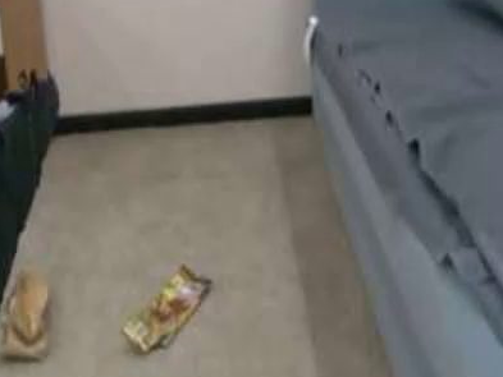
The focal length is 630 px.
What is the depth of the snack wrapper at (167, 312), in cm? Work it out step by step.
True size ≈ 19.2 cm
Endpoints: (133, 346), (203, 277)
Size in pixels = √((203 - 133)² + (346 - 277)²) = 98 px
Depth = focal length × true size / size in pixels = 630 × 19.2 / 98 = 123.4 cm
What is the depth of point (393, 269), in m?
0.83
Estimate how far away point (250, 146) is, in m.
1.83
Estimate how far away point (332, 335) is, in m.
1.11
